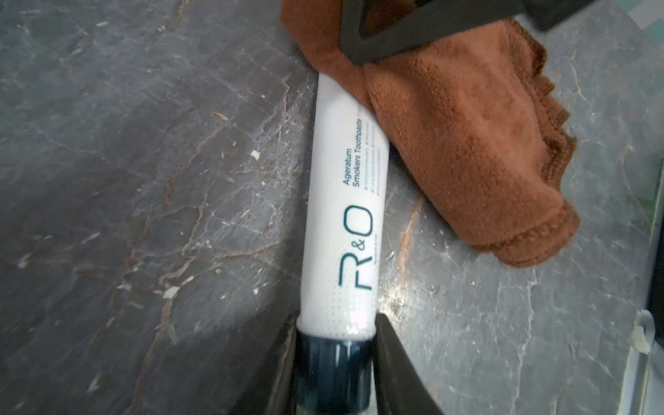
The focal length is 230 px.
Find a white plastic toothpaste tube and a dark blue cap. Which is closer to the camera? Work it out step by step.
White plastic toothpaste tube: pixel (351, 146), depth ~ 10.3 cm
Dark blue cap: pixel (333, 363), depth ~ 7.3 cm
Comparison: 7.3 < 10.3
Closer to the camera: dark blue cap
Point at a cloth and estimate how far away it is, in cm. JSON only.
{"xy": [462, 104], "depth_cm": 10.4}
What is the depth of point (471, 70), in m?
0.116
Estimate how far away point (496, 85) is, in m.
0.124
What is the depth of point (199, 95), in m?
0.115
